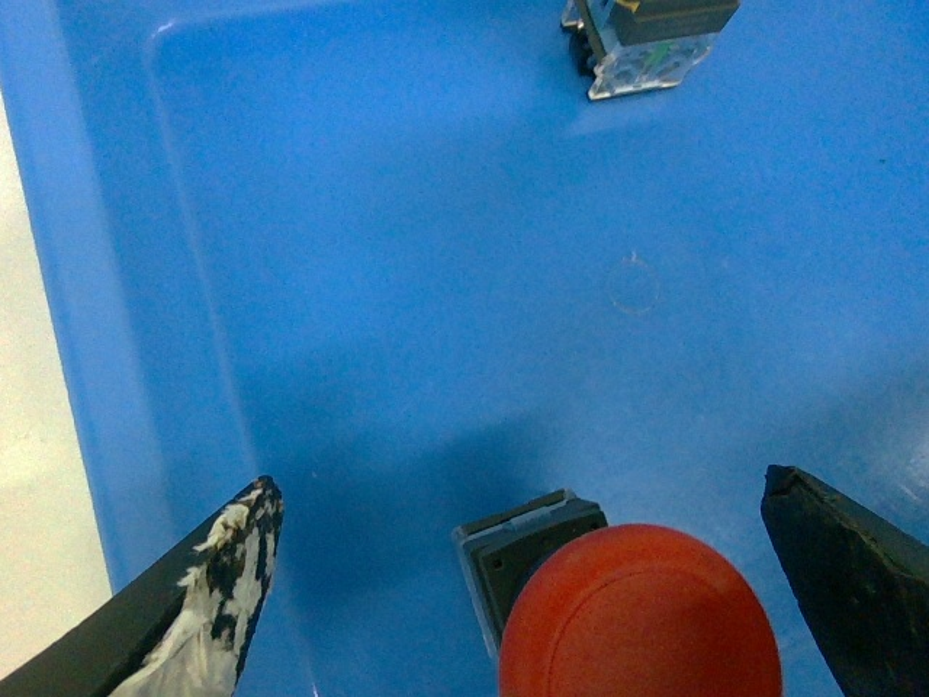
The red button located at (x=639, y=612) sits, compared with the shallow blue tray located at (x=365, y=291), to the right in the photo.
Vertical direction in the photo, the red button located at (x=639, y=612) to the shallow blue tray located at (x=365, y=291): up.
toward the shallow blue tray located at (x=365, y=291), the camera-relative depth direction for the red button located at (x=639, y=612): farther
